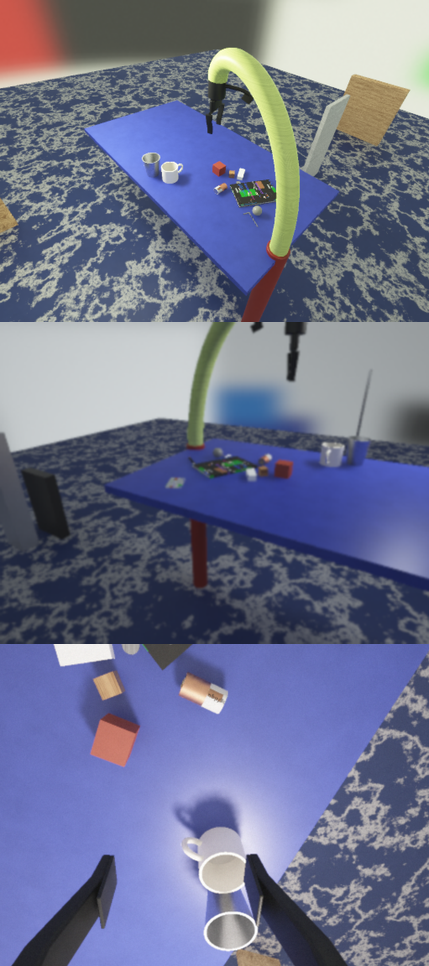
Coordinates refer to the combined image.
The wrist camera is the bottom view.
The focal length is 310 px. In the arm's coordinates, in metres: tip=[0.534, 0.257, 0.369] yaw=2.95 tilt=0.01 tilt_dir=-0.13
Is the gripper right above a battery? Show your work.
Battery: pixel (203, 692)
Spot straight below the gripper: (183, 738)
Gap right in the image ≈ 0.026 m
Gap up in the image ≈ 0.070 m
Image right, in the arm's axes = (cos(yaw), sin(yaw)) = (cos(2.95), sin(2.95)) = (-0.982, 0.190)
Image up, in the arm's axes = (-sin(yaw), cos(yaw)) = (-0.190, -0.982)
Move = gap right × image right + gap up × image up = 0.026 × (-0.982, 0.190) + 0.070 × (-0.190, -0.982) = (-0.039, -0.064) m
Target = tip + move = (0.534, 0.257) + (-0.039, -0.064) = (0.495, 0.193) m
Length of the move = √((-0.039)² + (-0.064)²) = 0.075 m
Lined up (within 0.02 m)? 0.075 ≥ 0.02, so no
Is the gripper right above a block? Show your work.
Block: pixel (115, 740)
Spot straight below the gripper: (183, 738)
Gap right in the image ≈ -0.092 m
Gap up in the image ≈ 0.010 m
Image right, in the arm's axes = (cos(yaw), sin(yaw)) = (cos(2.95), sin(2.95)) = (-0.982, 0.190)
Image up, in the arm's axes = (-sin(yaw), cos(yaw)) = (-0.190, -0.982)
Move = gap right × image right + gap up × image up = -0.092 × (-0.982, 0.190) + 0.010 × (-0.190, -0.982) = (0.088, -0.027) m
Target = tip + move = (0.534, 0.257) + (0.088, -0.027) = (0.622, 0.230) m
Length of the move = √(0.088² + (-0.027)²) = 0.092 m
Lined up (within 0.02 m)? 0.092 ≥ 0.02, so no
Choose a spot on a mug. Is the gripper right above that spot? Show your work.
Mug: pixel (219, 867)
Spot straight below the gripper: (183, 738)
Gap right in the image ≈ 0.067 m
Gap up in the image ≈ -0.231 m
Image right, in the arm's axes = (cos(yaw), sin(yaw)) = (cos(2.95), sin(2.95)) = (-0.982, 0.190)
Image up, in the arm's axes = (-sin(yaw), cos(yaw)) = (-0.190, -0.982)
Move = gap right × image right + gap up × image up = 0.067 × (-0.982, 0.190) + (-0.231) × (-0.190, -0.982) = (-0.022, 0.240) m
Target = tip + move = (0.534, 0.257) + (-0.022, 0.240) = (0.512, 0.497) m
Length of the move = √((-0.022)² + 0.240²) = 0.241 m
Lined up (within 0.02 m)? 0.241 ≥ 0.02, so no
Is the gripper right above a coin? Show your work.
Coin: pixel (131, 644)
Spot straight below the gripper: (183, 738)
Gap right in the image ≈ -0.070 m
Gap up in the image ≈ 0.126 m
Image right, in the arm's axes = (cos(yaw), sin(yaw)) = (cos(2.95), sin(2.95)) = (-0.982, 0.190)
Image up, in the arm's axes = (-sin(yaw), cos(yaw)) = (-0.190, -0.982)
Move = gap right × image right + gap up × image up = -0.070 × (-0.982, 0.190) + 0.126 × (-0.190, -0.982) = (0.045, -0.137) m
Target = tip + move = (0.534, 0.257) + (0.045, -0.137) = (0.579, 0.120) m
Length of the move = √(0.045² + (-0.137)²) = 0.144 m
Lined up (within 0.02 m)? 0.144 ≥ 0.02, so no
